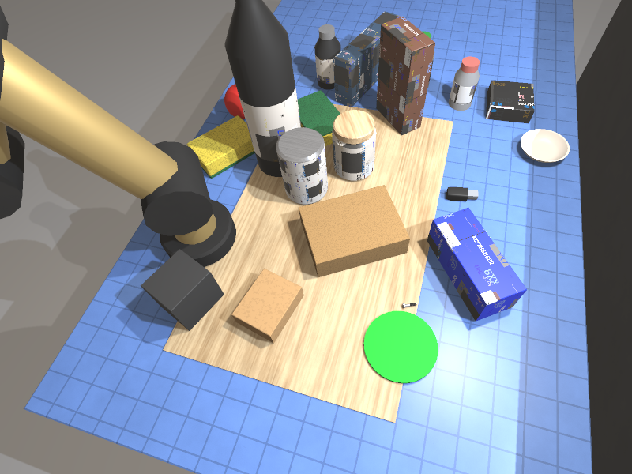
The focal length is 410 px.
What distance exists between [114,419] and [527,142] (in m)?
0.78

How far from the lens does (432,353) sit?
0.54 metres

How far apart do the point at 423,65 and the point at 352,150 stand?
179 millimetres

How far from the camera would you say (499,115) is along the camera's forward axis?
76.0cm

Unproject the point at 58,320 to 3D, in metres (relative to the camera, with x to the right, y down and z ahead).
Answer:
(-1.042, 0.337, 1.654)

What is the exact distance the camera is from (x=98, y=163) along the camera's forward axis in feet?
1.49

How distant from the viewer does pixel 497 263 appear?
21.36 inches

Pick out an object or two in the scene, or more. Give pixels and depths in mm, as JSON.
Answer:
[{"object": "bottle", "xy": [325, 56], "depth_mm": 792}, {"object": "box", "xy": [268, 305], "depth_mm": 566}]

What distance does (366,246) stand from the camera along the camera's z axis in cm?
59.1

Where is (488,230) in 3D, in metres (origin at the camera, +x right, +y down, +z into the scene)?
(0.270, -0.011, 0.642)

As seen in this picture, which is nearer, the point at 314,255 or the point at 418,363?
the point at 418,363

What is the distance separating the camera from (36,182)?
2.09 metres

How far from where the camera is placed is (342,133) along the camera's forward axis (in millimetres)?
635

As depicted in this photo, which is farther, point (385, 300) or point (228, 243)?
point (228, 243)

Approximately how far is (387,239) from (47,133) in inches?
16.88

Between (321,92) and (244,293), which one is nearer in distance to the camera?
(244,293)

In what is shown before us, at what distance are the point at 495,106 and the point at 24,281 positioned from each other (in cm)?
193.2

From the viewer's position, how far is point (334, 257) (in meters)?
0.58
